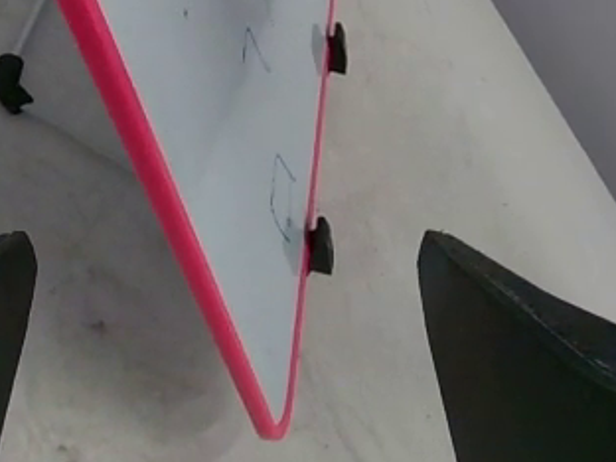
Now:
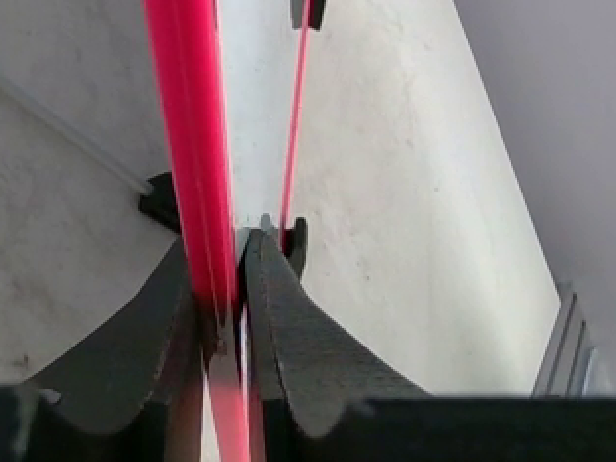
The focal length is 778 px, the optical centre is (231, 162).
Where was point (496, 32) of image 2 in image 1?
[563, 58]
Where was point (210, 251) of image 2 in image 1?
on the gripper
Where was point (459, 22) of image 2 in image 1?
[522, 55]
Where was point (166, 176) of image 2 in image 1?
hidden
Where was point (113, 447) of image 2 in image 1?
on the gripper
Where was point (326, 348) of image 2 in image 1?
on the gripper
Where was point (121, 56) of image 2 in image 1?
hidden
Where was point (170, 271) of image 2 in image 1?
on the gripper
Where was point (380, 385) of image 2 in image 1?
on the gripper
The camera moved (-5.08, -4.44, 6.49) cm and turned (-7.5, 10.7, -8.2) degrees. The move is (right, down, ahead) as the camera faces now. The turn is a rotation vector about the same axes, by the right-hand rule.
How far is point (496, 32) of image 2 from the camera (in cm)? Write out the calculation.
Match in image 1: (563, 58)
Lens distortion: small
Without the rotation = (563, 58) rotated by (7.5, -10.7, 8.2) degrees = (425, -1)
Shift in x = 425 − 496 = -71 px
Pixels from centre = 425 − 231 = 194 px
Depth = (focal length × move right − pixels from centre × move ahead) ÷ shift = (778 × (-5.08) − 194 × 6.49) ÷ (-71) = (-3952.24 − 1259.06) ÷ (-71) = -5211.3 ÷ (-71) = 73.4 cm
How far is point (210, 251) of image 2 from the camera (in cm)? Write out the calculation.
Match in image 1: it moves with the camera, so can't triangulate
Depth by eye ≈ 10.3 cm
